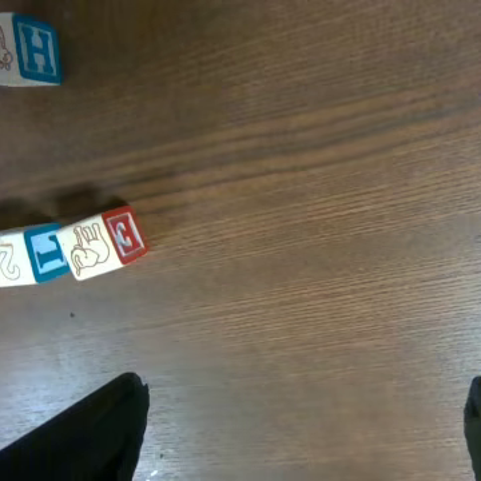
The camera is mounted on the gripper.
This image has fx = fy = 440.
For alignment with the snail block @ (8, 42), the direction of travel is left.
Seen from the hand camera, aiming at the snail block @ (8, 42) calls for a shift up.
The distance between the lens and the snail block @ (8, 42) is 21 centimeters.
